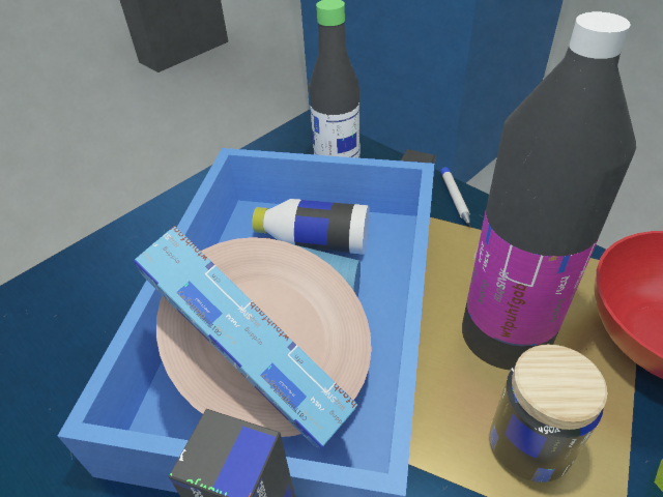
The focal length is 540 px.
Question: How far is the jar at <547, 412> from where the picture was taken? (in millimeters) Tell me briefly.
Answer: 368 millimeters or so.

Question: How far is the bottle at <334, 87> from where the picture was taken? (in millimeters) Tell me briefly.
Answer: 612 millimeters or so.

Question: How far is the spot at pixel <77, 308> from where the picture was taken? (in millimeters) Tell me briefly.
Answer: 589 millimeters or so.

